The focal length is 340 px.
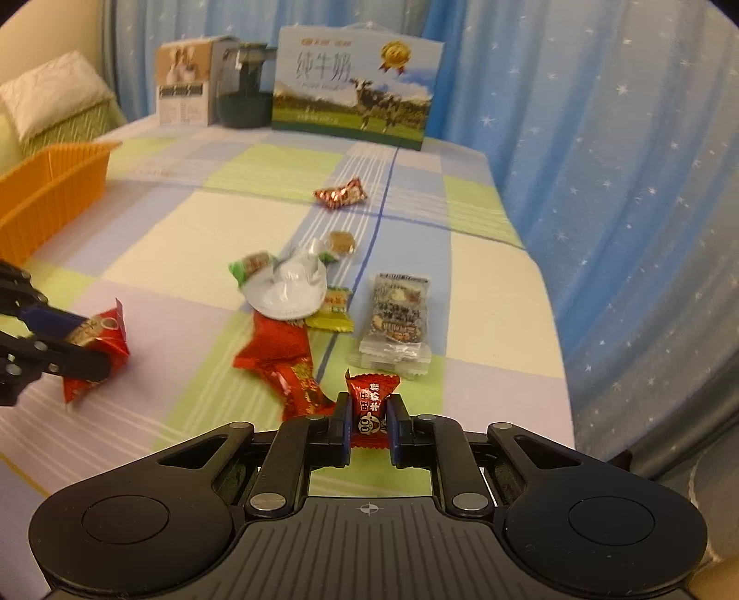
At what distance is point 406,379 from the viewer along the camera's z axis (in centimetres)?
21.4

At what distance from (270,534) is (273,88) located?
0.69 metres

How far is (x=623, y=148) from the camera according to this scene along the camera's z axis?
0.50 meters

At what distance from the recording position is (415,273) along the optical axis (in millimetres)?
293

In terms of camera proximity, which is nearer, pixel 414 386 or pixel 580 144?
pixel 414 386

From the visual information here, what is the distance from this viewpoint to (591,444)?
93.0cm

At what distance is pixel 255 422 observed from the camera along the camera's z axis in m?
0.18

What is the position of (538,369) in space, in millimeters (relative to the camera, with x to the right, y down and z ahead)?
(126, 37, 233)

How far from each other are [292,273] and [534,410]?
0.18 meters

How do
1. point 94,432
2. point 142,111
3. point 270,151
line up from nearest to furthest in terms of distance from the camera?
1. point 94,432
2. point 270,151
3. point 142,111

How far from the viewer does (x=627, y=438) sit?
795 millimetres

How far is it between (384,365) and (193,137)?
548 millimetres

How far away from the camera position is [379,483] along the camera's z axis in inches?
6.43

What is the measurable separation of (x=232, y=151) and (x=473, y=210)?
1.176 ft

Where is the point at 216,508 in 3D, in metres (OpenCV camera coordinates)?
(-0.028, 0.034, 0.052)

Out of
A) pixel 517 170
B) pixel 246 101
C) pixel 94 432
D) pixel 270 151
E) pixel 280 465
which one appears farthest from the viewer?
pixel 517 170

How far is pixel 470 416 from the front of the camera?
0.20m

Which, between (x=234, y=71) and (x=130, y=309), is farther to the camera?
(x=234, y=71)

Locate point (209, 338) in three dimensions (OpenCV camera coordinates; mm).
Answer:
(-105, 13, 213)

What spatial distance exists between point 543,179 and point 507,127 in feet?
0.46

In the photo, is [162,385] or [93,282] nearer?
[162,385]

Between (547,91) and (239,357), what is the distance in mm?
722

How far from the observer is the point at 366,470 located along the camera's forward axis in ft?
0.55
